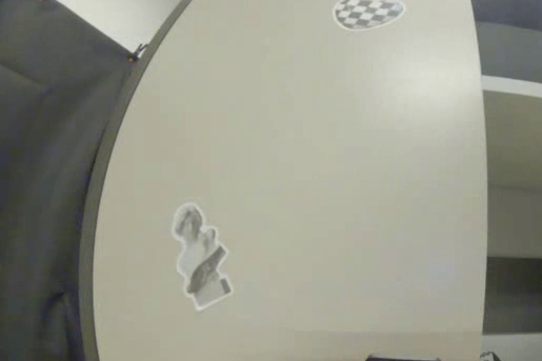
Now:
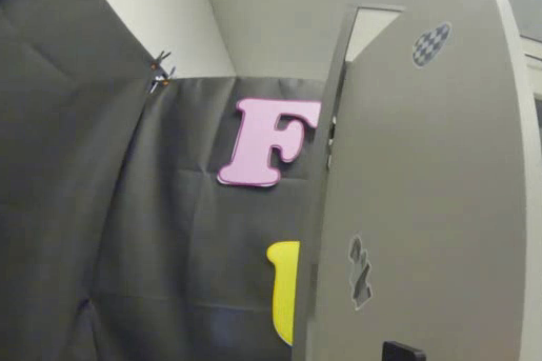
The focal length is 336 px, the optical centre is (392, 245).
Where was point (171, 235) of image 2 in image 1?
hidden
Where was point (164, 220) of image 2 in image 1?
hidden
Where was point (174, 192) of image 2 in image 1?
hidden
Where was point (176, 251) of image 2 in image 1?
hidden
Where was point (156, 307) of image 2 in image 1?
hidden
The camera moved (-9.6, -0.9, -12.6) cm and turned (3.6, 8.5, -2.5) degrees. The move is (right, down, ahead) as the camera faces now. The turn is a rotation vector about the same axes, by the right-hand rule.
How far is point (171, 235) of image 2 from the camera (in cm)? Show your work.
Match in image 1: hidden, so can't triangulate
Depth ~ 54.0 cm
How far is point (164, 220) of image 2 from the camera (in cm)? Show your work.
Match in image 1: hidden, so can't triangulate
Depth ~ 53.8 cm
